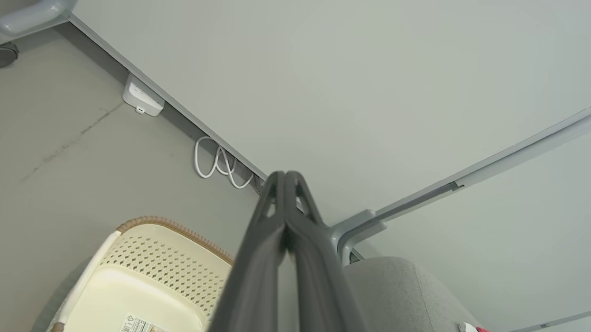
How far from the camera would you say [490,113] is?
0.679 m

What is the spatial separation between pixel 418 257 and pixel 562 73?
0.728m

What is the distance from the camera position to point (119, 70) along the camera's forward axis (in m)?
0.710

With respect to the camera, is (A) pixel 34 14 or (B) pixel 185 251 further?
(A) pixel 34 14

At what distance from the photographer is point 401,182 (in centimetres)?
83.3

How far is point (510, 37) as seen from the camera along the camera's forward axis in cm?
56.8

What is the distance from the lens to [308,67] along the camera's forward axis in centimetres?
63.0

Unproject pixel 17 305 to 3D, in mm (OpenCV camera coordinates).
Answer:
(-375, 189, 357)

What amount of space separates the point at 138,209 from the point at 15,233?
0.195 m

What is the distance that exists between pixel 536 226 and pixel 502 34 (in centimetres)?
68.9

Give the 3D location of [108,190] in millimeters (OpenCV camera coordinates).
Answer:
(-362, 47, 534)

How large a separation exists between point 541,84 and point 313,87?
521mm

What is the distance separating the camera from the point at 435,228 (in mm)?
954

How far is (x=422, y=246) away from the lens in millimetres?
1018

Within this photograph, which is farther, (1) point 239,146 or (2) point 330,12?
(1) point 239,146

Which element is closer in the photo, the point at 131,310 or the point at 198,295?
the point at 131,310

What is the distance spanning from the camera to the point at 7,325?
340 mm
